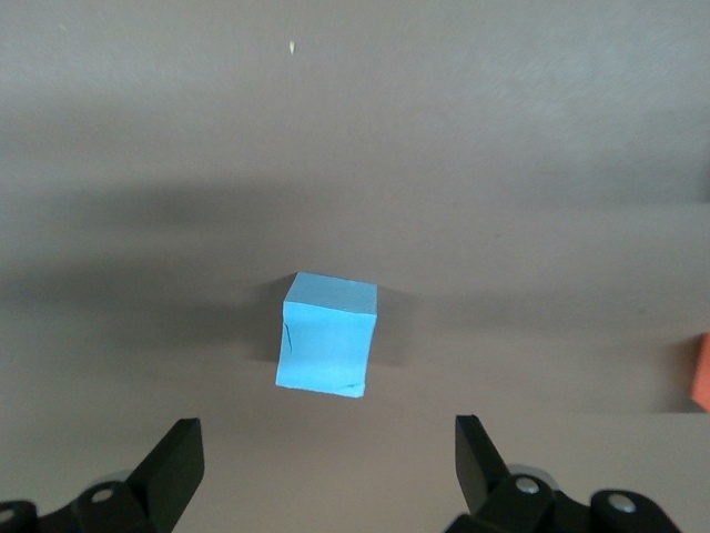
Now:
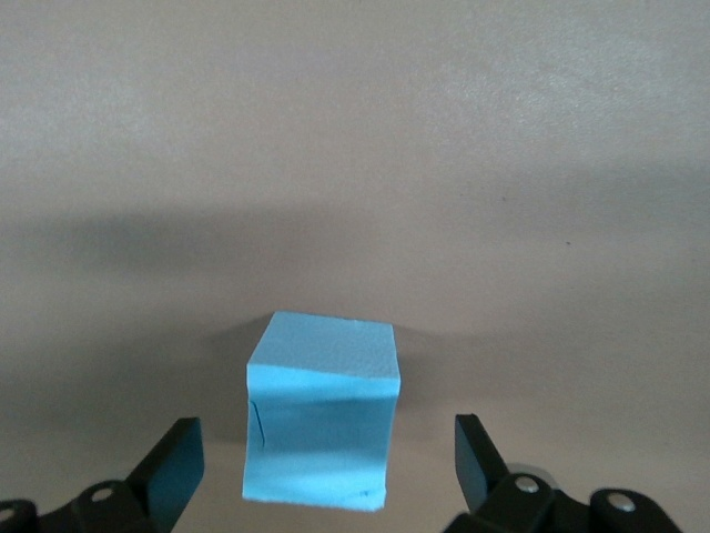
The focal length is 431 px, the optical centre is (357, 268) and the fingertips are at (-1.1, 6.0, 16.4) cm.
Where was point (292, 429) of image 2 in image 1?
[311, 341]
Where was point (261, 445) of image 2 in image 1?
[289, 352]
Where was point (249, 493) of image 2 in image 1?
[279, 383]
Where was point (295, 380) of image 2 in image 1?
[313, 312]
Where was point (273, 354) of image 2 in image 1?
[299, 297]
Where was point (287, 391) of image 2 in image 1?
[308, 319]
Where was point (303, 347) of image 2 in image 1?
[317, 294]
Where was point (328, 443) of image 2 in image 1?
[331, 348]
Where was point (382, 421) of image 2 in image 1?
[364, 340]
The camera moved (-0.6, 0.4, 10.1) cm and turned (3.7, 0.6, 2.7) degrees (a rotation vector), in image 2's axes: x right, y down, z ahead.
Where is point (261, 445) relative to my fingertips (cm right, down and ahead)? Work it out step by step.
Same point in image 1: (289, 352)
Lens distortion: small
Without the rotation = (289, 352) rotated by (-3.7, -0.6, -2.7) degrees = (288, 385)
Disparity in y = 385 - 445 = -60 px
Pixels from centre = 385 - 268 = 117 px
Depth = (focal length * move down - pixels from centre * move ahead) / disparity = (431 * 0.4 - 117 * 10.1) / (-60) = (172.4 - 1181.7) / (-60) = -1009.3 / (-60) = 16.8 cm
Right of the camera = (x - centre x) * depth / focal length = (261 - 357) * 16.8 / 431 = -3.7 cm
Down from the camera = (y - centre y) * depth / focal length = (445 - 268) * 16.8 / 431 = 6.9 cm
Offset = (right, down, depth) - fingertips = (-3.7, 6.9, 16.8) - (-1.1, 6.0, 16.4) = (-2.6, 0.9, 0.4) cm
Between the fingers? maybe
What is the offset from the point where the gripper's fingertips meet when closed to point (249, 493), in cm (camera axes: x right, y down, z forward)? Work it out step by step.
Same point in image 1: (279, 383)
Lens distortion: small
Without the rotation = (279, 383) rotated by (-3.7, -0.6, -2.7) degrees = (279, 417)
Disparity in y = 417 - 493 = -76 px
Pixels from centre = 417 - 268 = 149 px
Depth = (focal length * move down - pixels from centre * move ahead) / disparity = (431 * 0.4 - 149 * 10.1) / (-76) = (172.4 - 1504.9) / (-76) = -1332.5 / (-76) = 17.5 cm
Right of the camera = (x - centre x) * depth / focal length = (249 - 357) * 17.5 / 431 = -4.4 cm
Down from the camera = (y - centre y) * depth / focal length = (493 - 268) * 17.5 / 431 = 9.1 cm
Offset = (right, down, depth) - fingertips = (-4.4, 9.1, 17.5) - (-1.1, 6.0, 16.4) = (-3.3, 3.1, 1.1) cm
Between the fingers? no
